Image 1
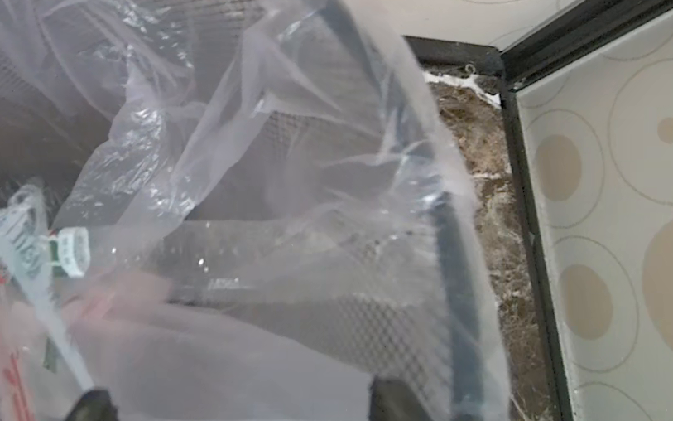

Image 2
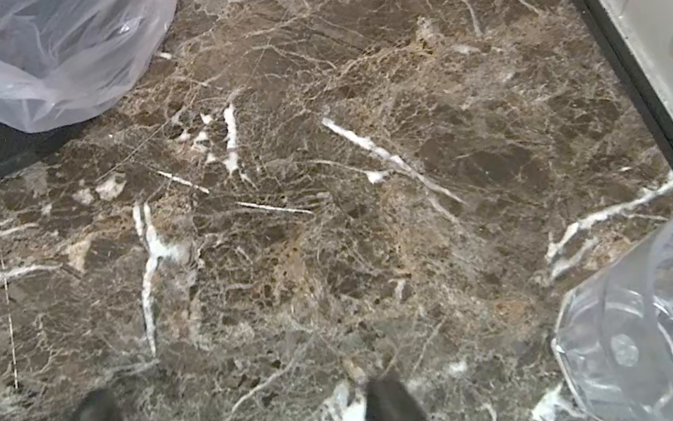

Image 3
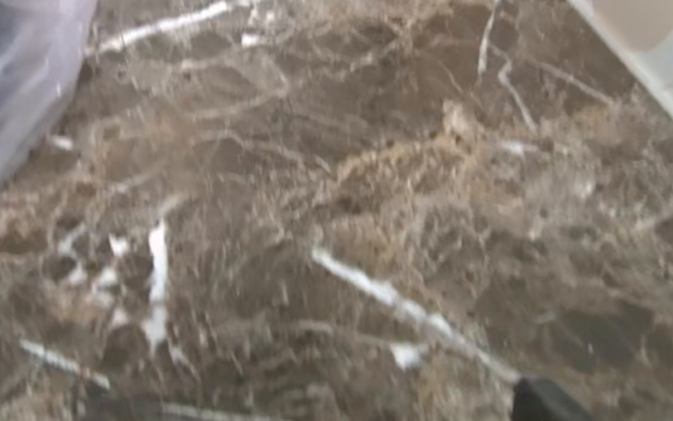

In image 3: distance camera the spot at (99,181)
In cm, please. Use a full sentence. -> Looking through the camera, the spot at (99,181) is about 19.5 cm away.
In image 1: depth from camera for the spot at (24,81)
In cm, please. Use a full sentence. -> In camera coordinates, the spot at (24,81) has a depth of 20.8 cm.
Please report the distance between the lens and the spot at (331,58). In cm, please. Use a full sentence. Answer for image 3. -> As far as I can tell, the spot at (331,58) is 25.1 cm from the camera.
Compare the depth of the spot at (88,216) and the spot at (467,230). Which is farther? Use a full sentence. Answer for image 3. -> Of the spot at (88,216) and the spot at (467,230), the one with the larger depth is the spot at (467,230).
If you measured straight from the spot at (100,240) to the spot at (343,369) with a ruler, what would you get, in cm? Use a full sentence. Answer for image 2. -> The straight-line distance between the spot at (100,240) and the spot at (343,369) is 13.4 cm.
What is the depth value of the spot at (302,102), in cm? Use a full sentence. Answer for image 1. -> The spot at (302,102) is at a depth of 17.1 cm.
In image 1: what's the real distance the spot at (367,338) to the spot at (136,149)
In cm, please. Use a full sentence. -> The estimated distance from the spot at (136,149) to the spot at (367,338) is 12.7 cm.
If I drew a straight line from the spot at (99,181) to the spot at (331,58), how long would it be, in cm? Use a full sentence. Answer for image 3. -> The direct distance between the spot at (99,181) and the spot at (331,58) works out to 11.6 cm.
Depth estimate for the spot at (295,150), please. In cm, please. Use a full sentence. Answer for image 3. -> The distance between the lens and the spot at (295,150) is 22.1 cm.
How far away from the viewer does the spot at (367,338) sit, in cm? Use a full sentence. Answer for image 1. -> The scene depth at the spot at (367,338) is 16.9 cm.
